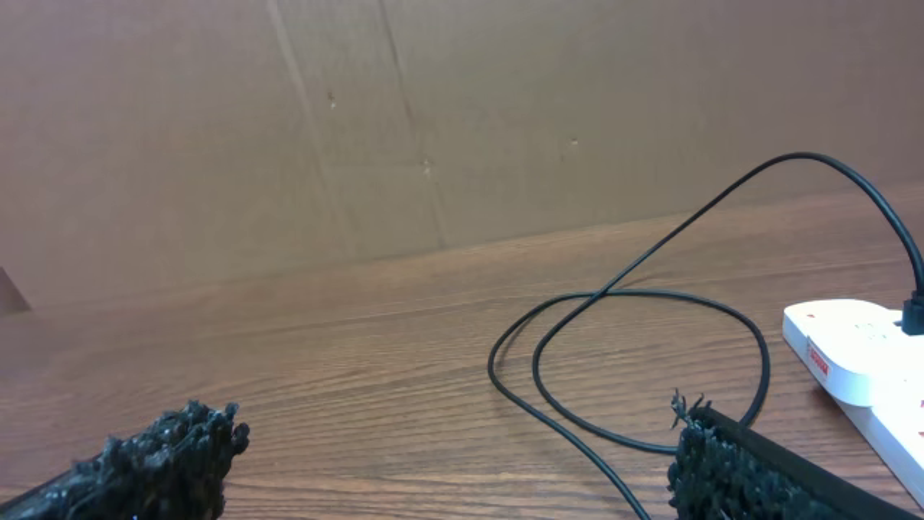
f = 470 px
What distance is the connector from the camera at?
10 in
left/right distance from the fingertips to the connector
10 in right
